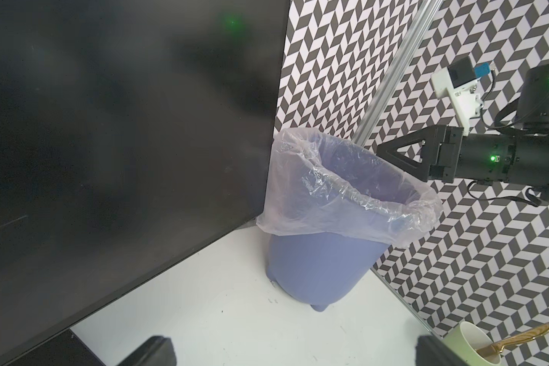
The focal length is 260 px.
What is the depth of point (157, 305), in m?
0.417
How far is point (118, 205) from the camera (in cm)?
18.2
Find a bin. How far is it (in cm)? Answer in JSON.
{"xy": [315, 268], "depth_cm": 45.0}
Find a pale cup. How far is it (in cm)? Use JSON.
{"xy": [470, 352], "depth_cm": 48.1}
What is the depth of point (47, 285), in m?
0.161
